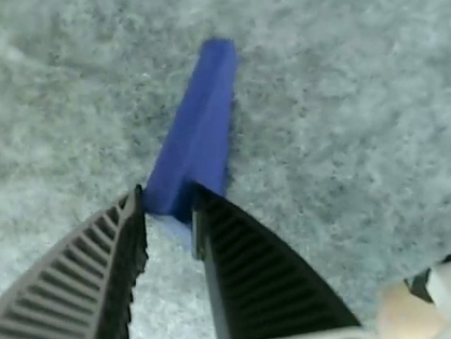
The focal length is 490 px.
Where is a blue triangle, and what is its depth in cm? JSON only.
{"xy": [194, 153], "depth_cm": 11.9}
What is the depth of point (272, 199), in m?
0.141
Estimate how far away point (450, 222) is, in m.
0.139
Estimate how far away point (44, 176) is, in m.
0.140
